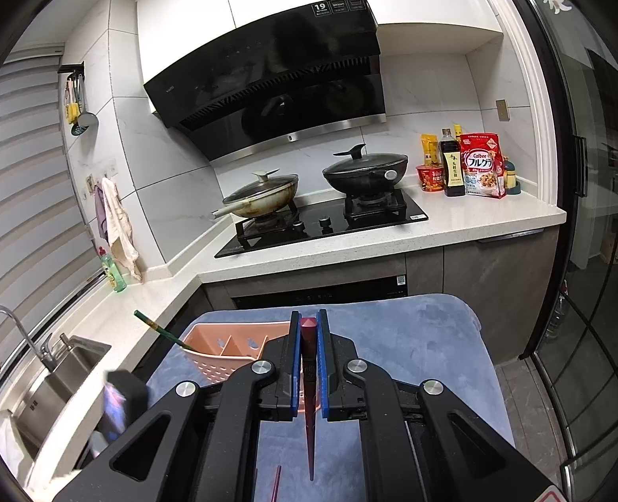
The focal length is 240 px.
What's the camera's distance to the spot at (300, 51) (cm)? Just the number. 62.0
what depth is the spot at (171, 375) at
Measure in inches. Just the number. 17.1
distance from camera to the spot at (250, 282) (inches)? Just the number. 30.3
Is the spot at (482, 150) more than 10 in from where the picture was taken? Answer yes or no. Yes.
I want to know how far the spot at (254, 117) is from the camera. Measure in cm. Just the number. 94.3
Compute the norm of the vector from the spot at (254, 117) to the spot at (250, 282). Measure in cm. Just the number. 71.0
